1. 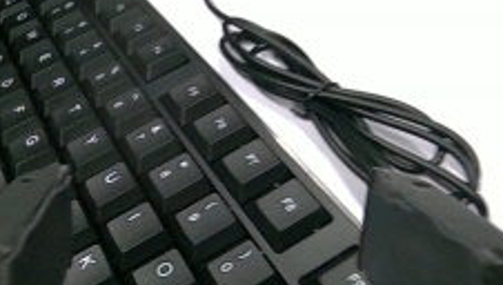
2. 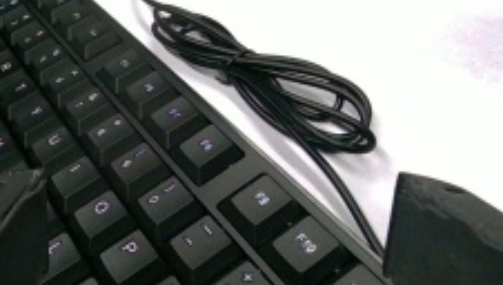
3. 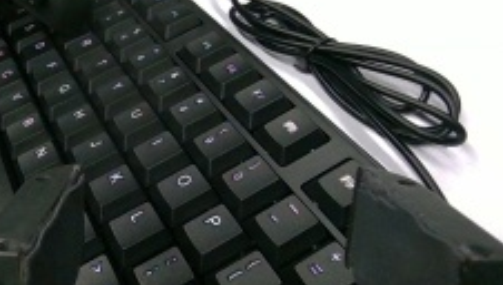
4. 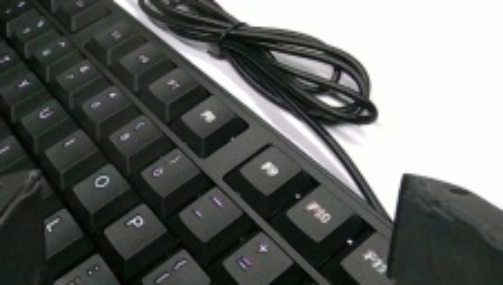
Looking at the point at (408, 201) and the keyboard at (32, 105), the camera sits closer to the point at (408, 201).
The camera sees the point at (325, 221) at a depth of 0.131 m.
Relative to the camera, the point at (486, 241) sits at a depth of 0.076 m.
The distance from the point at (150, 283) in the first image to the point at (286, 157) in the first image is 0.057 m.
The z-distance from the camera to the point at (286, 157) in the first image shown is 0.155 m.
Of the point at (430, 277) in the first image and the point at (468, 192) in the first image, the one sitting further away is the point at (468, 192) in the first image.
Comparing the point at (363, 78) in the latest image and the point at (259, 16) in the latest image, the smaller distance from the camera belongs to the point at (363, 78) in the latest image.
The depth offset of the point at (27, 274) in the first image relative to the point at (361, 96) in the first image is -0.117 m.
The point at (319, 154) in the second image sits 0.175 m from the camera.
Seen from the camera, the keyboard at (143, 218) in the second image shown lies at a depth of 0.146 m.
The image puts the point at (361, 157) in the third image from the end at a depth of 0.183 m.
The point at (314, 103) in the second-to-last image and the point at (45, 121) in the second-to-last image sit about 0.109 m from each other.
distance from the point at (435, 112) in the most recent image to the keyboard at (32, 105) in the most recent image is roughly 0.144 m
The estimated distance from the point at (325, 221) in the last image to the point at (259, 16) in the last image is 0.123 m.
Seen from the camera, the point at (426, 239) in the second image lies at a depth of 0.088 m.
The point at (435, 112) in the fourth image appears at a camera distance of 0.187 m.
